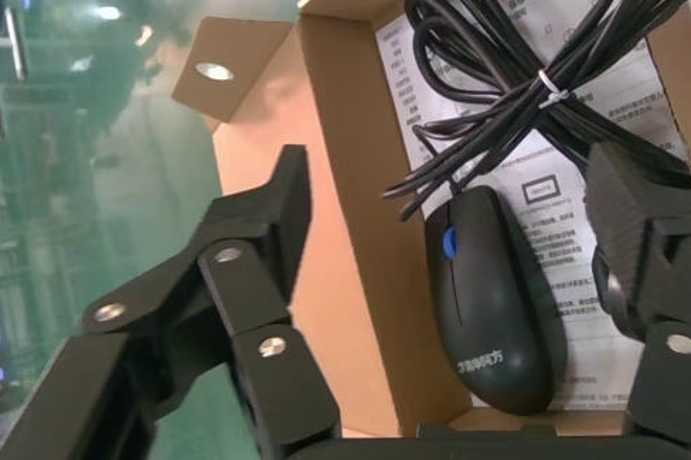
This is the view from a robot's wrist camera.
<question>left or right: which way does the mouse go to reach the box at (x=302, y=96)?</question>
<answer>left</answer>
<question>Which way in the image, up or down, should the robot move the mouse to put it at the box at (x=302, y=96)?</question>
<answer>up</answer>
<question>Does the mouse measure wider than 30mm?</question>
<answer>yes</answer>
